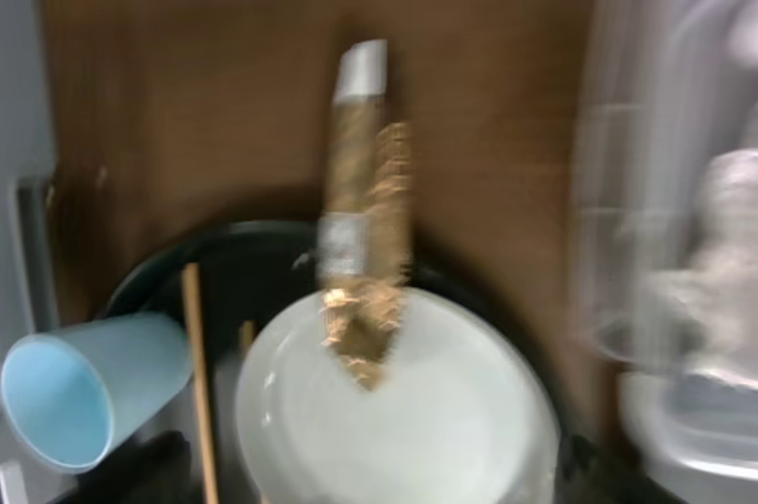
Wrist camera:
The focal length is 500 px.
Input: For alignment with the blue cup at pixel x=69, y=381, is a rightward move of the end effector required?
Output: No.
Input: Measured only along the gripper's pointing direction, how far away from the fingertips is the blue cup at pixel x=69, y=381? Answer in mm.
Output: 169 mm.
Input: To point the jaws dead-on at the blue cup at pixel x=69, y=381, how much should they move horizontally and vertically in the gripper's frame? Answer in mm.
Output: 180 mm to the left, then 109 mm down.
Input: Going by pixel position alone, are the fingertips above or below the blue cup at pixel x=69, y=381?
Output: Below.
